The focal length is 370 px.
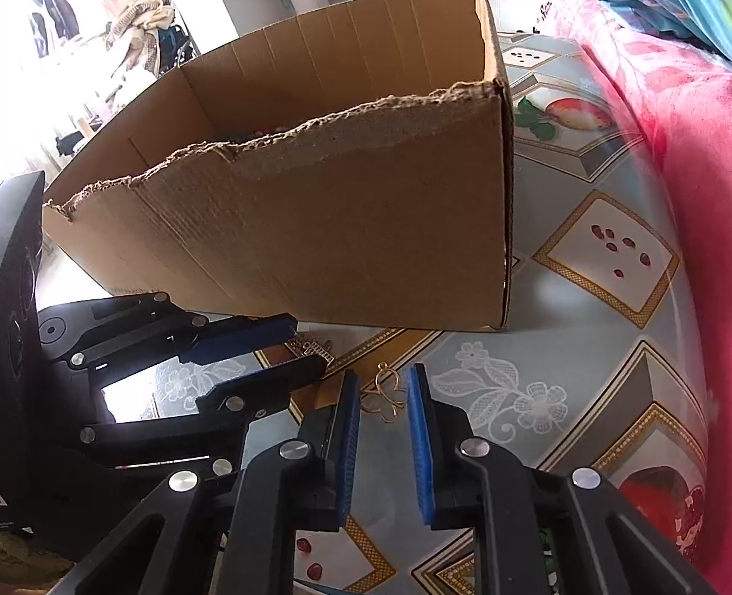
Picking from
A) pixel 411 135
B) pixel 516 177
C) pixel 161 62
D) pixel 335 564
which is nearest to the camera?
pixel 411 135

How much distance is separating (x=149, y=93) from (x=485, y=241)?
0.33m

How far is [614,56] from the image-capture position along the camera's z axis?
274 mm

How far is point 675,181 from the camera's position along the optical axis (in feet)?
0.60

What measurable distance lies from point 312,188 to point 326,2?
2142mm

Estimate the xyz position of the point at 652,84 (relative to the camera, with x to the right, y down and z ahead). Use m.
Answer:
(0.256, -0.191, 0.211)

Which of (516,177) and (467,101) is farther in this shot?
(516,177)

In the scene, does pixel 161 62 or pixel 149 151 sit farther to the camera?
pixel 161 62

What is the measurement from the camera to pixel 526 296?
0.16 meters

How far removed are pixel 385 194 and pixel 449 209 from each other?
2.0 cm

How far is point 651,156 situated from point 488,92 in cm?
25.2

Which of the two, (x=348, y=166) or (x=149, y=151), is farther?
(x=149, y=151)

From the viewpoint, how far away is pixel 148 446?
98mm

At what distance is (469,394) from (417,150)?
0.10 metres

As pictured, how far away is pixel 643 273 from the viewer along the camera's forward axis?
0.14 metres

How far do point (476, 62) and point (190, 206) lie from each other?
241 millimetres

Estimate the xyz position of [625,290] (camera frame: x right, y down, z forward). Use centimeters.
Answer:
(12.2, -0.3, 14.2)

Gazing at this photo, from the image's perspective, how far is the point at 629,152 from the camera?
0.644ft

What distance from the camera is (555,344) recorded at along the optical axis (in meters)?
0.14

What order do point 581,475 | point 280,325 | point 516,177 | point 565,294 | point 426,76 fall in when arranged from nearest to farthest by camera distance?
point 581,475 < point 565,294 < point 280,325 < point 516,177 < point 426,76

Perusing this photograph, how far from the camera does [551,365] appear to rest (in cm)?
13.9

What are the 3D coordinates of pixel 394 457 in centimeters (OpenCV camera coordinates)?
(1.1, 6.6, 14.1)

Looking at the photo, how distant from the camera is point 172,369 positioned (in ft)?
0.67
